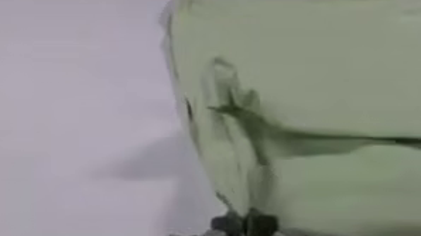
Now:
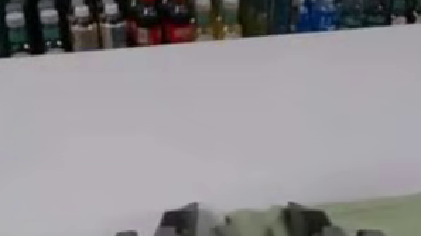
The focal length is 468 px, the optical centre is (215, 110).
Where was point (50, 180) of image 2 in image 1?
[58, 36]
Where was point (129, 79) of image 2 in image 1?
out of view
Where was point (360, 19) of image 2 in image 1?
out of view
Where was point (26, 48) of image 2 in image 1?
hidden
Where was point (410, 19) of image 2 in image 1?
out of view
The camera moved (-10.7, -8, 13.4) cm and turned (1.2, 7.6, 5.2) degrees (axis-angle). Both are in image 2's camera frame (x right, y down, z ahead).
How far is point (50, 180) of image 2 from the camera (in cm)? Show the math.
Match in image 1: (58, 36)
Lens distortion: small
Corrected for the turn = (58, 36) rotated by (-1.2, -7.6, -5.2) degrees = (-20, 60)
Shift in y = 60 − 180 = -120 px
Pixels from centre = 60 − 110 = -50 px
Depth = (focal length × move down − pixels from centre × move ahead) / shift = (468 × (-8) − (-50) × 13.4) / (-120) = (-3744 − (-670)) / (-120) = -3074 / (-120) = 25.6 cm
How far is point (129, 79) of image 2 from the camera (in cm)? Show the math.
Match in image 1: out of view, so can't triangulate
Depth ≈ 35.0 cm
